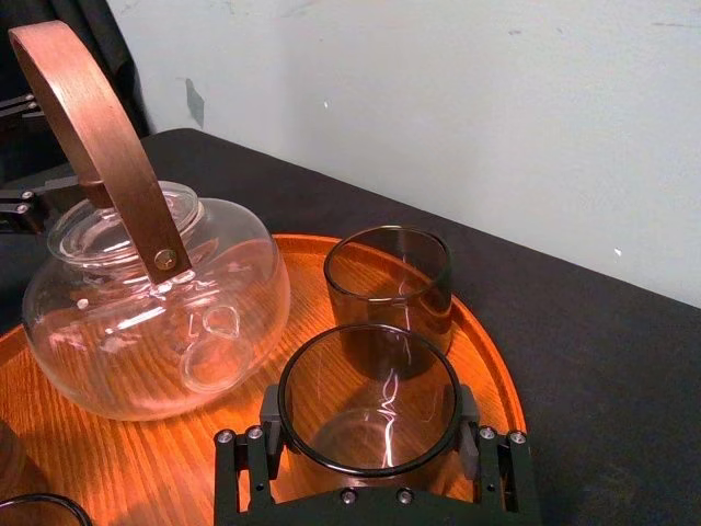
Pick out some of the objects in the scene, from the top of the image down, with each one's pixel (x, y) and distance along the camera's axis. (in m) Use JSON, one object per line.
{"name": "glass teapot", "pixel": [152, 299], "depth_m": 0.197}
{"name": "orange wooden tray", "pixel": [123, 473], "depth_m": 0.210}

